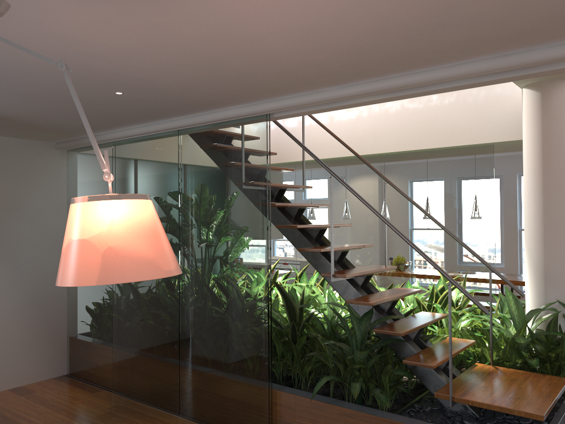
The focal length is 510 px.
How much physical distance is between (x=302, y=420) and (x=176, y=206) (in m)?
1.86

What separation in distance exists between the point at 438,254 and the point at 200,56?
3672 mm

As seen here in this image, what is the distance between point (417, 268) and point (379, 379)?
7.55ft

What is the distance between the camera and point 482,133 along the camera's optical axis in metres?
4.85

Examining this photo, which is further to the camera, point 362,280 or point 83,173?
point 83,173

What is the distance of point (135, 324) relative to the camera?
4388 mm

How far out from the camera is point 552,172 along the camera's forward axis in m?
3.76

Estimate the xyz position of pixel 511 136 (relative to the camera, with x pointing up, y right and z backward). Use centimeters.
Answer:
(70, 211, -469)

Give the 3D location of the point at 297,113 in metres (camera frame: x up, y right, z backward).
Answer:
(0.66, 0.10, -3.41)

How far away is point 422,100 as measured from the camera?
522cm

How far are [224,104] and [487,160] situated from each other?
9.34ft

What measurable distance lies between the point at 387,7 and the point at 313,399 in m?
2.49

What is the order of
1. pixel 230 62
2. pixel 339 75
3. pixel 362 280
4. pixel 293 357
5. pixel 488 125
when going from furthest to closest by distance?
pixel 488 125 → pixel 293 357 → pixel 362 280 → pixel 339 75 → pixel 230 62

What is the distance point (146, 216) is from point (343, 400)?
2473 mm

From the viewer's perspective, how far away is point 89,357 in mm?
4901

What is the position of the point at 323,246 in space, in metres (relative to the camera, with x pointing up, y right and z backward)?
(-0.26, 0.31, -3.87)

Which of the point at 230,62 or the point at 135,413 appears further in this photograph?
the point at 135,413

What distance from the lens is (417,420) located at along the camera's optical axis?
299 cm

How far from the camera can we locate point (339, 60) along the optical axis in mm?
2518

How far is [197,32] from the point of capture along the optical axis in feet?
6.95

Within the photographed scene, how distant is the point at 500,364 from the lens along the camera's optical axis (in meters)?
3.66

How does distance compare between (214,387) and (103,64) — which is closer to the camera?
(103,64)

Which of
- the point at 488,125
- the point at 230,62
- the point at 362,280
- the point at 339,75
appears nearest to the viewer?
the point at 230,62
